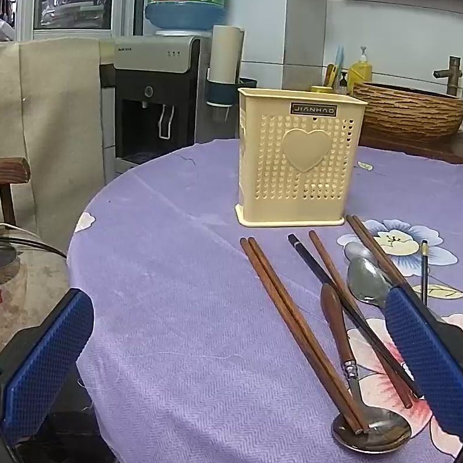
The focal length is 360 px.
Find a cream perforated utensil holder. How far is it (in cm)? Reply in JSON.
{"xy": [298, 137], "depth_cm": 39.4}
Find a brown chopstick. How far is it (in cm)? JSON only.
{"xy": [275, 289], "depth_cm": 30.6}
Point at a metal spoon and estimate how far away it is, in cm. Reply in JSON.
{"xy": [390, 431], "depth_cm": 16.5}
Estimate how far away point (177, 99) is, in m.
1.023
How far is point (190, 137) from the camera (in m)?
1.058
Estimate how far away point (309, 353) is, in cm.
23.3
